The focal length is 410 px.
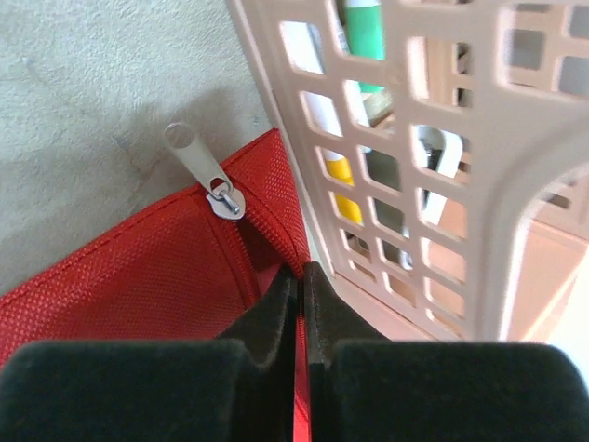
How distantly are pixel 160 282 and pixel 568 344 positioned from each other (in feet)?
1.764

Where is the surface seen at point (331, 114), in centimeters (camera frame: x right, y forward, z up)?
(1.1, 12.4, 3.3)

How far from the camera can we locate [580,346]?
475 millimetres

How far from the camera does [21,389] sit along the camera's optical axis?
1.28 inches

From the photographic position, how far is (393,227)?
5.41 inches

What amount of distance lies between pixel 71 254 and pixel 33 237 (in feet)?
0.036

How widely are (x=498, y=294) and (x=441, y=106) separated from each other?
0.059m

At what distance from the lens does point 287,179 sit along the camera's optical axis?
0.136 meters

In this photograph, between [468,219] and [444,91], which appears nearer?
[468,219]

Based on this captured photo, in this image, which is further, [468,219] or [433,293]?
[433,293]

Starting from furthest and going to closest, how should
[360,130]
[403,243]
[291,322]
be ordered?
1. [403,243]
2. [360,130]
3. [291,322]

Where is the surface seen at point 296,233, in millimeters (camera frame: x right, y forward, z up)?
(1, 135, -4)

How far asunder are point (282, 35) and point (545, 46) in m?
0.096

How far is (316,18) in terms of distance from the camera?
0.098 meters

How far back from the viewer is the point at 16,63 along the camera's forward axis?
0.304 ft

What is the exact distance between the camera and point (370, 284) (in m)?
0.179

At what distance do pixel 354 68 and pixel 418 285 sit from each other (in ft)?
0.272

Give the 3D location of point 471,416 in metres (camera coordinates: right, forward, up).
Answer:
(0.014, 0.030, -0.015)

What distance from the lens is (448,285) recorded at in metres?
0.130

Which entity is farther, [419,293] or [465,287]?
[419,293]

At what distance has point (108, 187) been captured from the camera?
117mm

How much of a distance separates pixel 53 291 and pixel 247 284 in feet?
0.200

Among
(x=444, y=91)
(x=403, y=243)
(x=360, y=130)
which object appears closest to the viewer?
(x=360, y=130)
